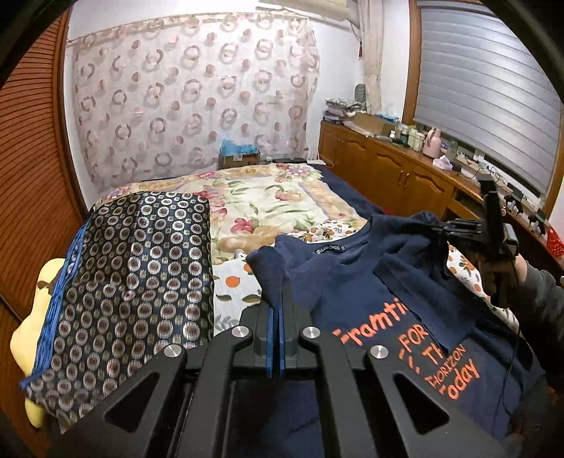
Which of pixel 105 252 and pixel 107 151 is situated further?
pixel 107 151

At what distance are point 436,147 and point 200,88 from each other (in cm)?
183.8

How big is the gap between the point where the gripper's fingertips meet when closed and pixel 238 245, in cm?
59.0

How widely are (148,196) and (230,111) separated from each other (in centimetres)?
165.6

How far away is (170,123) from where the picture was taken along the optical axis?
141.5cm

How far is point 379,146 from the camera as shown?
1.377 meters

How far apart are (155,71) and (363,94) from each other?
1858mm

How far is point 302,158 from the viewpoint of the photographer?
2004 mm

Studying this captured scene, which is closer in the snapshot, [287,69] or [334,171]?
[287,69]

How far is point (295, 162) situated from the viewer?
6.085ft

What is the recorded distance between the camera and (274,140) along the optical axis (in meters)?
1.843

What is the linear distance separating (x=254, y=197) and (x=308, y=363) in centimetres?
97.7

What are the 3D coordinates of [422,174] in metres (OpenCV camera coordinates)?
(0.906, -0.398, 1.106)

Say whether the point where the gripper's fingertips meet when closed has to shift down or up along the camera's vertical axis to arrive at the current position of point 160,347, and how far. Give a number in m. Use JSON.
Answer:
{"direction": "down", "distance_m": 0.054}

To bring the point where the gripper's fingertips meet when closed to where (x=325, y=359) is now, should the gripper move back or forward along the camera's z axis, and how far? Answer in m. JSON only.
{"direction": "back", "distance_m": 0.071}

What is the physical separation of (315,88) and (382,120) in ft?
2.362

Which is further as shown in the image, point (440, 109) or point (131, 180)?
point (131, 180)

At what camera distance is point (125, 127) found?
4.110 feet

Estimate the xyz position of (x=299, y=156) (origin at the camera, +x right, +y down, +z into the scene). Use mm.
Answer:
(208, -795, 2010)

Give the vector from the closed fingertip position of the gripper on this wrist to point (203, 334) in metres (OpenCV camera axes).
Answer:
(-0.064, 0.049, 0.035)

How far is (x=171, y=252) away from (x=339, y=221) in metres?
0.767

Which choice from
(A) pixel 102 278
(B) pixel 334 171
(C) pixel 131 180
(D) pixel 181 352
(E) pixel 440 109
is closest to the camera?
(D) pixel 181 352

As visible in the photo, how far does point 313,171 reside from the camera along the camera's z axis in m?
1.321

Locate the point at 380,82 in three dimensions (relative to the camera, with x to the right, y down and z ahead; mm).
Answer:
(958, -1447, 1471)

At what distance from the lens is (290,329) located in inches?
2.97

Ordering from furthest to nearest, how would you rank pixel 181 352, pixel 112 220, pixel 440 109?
pixel 440 109 → pixel 112 220 → pixel 181 352

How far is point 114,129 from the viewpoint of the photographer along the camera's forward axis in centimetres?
121.3
